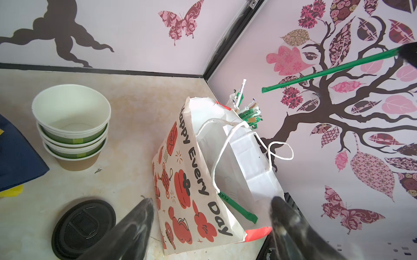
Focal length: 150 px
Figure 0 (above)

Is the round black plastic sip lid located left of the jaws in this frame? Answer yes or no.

Yes

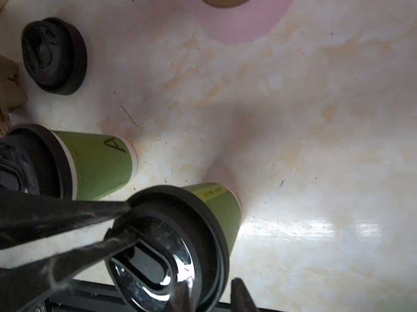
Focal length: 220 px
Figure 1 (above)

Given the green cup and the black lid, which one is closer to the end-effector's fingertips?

green cup

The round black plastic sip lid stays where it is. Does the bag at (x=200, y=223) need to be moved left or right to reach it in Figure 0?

left

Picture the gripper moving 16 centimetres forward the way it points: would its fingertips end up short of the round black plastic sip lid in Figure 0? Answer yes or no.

No

